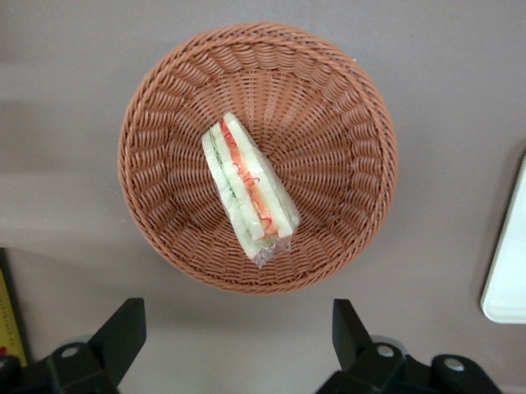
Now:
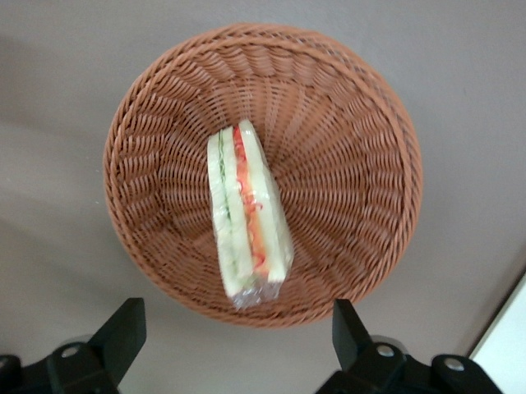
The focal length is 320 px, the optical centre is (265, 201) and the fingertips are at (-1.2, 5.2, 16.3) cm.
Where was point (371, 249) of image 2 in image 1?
[367, 196]
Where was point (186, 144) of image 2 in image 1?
[185, 148]
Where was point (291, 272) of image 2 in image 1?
[304, 236]
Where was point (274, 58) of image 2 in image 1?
[236, 54]
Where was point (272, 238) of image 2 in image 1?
[273, 202]
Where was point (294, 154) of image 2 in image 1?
[277, 131]
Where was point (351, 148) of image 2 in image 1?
[325, 113]
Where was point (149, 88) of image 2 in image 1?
[141, 108]
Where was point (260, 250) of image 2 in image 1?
[266, 214]
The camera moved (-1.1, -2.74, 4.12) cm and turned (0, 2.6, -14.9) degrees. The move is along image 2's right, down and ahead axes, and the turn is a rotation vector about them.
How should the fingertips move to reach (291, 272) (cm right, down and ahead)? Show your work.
Same point in image 1: (304, 236)
Lens distortion: small
With the camera's turn undone = (304, 236) rotated by (0, -2.6, 14.9) degrees = (279, 243)
Parallax in y = 243 - 272 = -29 px
Pixels from centre = 243 - 201 = 42 px
Depth = (focal length × move down - pixels from centre × move ahead) / parallax = (320 × (-2.74) - 42 × 4.12) / (-29) = (-876.8 - 173.04) / (-29) = -1049.84 / (-29) = 36.2 cm
Right of the camera = (x - centre x) × depth / focal length = (291 - 265) × 36.2 / 320 = 2.9 cm
Down from the camera = (y - centre y) × depth / focal length = (272 - 201) × 36.2 / 320 = 8.0 cm
From the fingertips = (right, down, depth) - fingertips = (2.9, 8.0, 36.2) - (-1.2, 5.2, 16.3) = (4.1, 2.8, 19.9) cm
Between the fingers? no
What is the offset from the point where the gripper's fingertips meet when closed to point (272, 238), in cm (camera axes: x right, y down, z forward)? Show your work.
Same point in image 1: (273, 202)
Lens distortion: small
With the camera's turn undone = (273, 202) rotated by (0, -2.6, 14.9) degrees = (258, 202)
Parallax in y = 202 - 238 = -36 px
Pixels from centre = 202 - 201 = 1 px
Depth = (focal length × move down - pixels from centre × move ahead) / parallax = (320 × (-2.74) - 1 × 4.12) / (-36) = (-876.8 - 4.12) / (-36) = -880.92 / (-36) = 24.5 cm
Right of the camera = (x - centre x) × depth / focal length = (272 - 265) × 24.5 / 320 = 0.5 cm
Down from the camera = (y - centre y) × depth / focal length = (238 - 201) × 24.5 / 320 = 2.8 cm
From the fingertips = (right, down, depth) - fingertips = (0.5, 2.8, 24.5) - (-1.2, 5.2, 16.3) = (1.7, -2.4, 8.2) cm
Between the fingers? no
